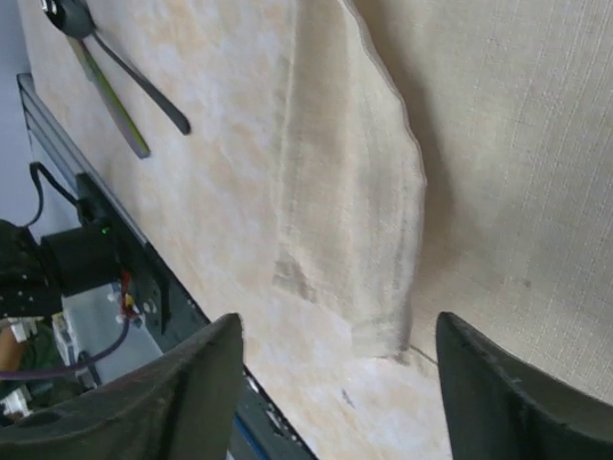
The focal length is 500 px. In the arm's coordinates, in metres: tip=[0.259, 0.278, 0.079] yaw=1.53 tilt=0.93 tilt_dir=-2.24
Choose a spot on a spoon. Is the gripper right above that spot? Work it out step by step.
Spoon: pixel (65, 9)
Where the gripper would land: (458, 270)
Gap right in the image ≈ -0.365 m
Gap up in the image ≈ 0.109 m
Image right, in the arm's axes = (cos(yaw), sin(yaw)) = (cos(1.53), sin(1.53)) = (0.041, 0.999)
Image up, in the arm's axes = (-sin(yaw), cos(yaw)) = (-0.999, 0.041)
Move = gap right · image right + gap up · image up = -0.365 · (0.041, 0.999) + 0.109 · (-0.999, 0.041) = (-0.124, -0.360) m
New position = tip + move = (0.259, 0.278) + (-0.124, -0.360) = (0.135, -0.082) m
Distance to move = √((-0.124)² + (-0.360)²) = 0.381 m
Lined up (within 0.02 m)? 0.381 ≥ 0.02, so no
